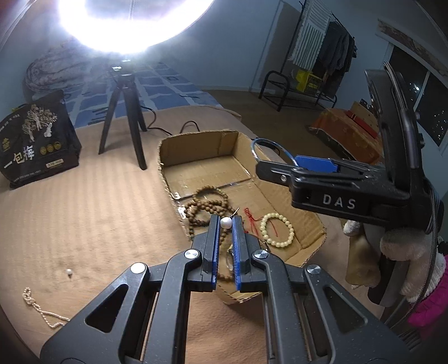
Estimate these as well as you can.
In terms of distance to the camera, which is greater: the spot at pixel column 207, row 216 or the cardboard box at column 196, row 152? cardboard box at column 196, row 152
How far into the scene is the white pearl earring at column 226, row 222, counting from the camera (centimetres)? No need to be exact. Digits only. 12
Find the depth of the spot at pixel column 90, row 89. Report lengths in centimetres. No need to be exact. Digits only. 57
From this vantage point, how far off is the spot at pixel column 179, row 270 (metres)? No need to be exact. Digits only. 0.07
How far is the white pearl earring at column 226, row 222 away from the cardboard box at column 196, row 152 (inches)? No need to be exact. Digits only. 9
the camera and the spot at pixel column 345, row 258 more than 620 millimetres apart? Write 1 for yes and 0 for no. 0
